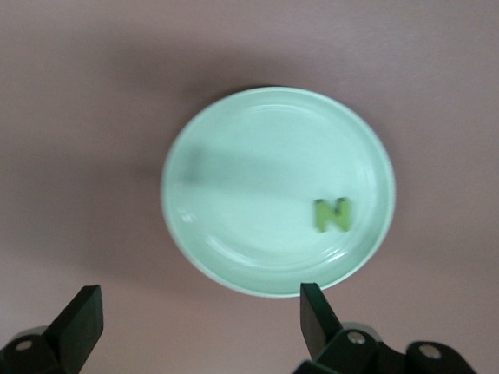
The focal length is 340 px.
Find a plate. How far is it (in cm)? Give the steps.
Position in the image: (278, 188)
Opposite edges: (160, 192), (395, 192)
Span in pixels = 395 - 160 = 235 px
True span: about 19.9 cm
Depth = focal length * true span / span in pixels = 340 * 19.9 / 235 = 28.8 cm
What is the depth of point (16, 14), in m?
0.298
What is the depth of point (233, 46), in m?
0.281
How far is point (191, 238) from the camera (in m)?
0.324
